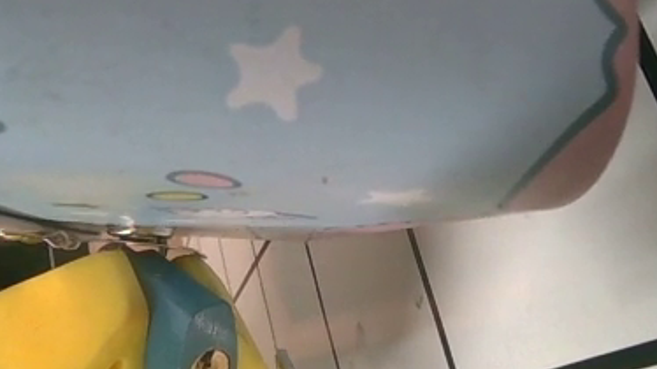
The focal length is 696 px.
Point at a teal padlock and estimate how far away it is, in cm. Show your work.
Location: (185, 343)
Edges: (146, 349), (236, 338)
Span in pixels = √((236 − 146)² + (349 − 338)²) = 91 px
Physical span ≈ 1.5 cm
Distance = focal length × physical span ÷ span in pixels = 696 × 1.5 ÷ 91 = 11.5 cm
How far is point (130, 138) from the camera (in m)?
0.060
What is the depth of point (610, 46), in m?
0.060
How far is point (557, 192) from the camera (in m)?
0.070
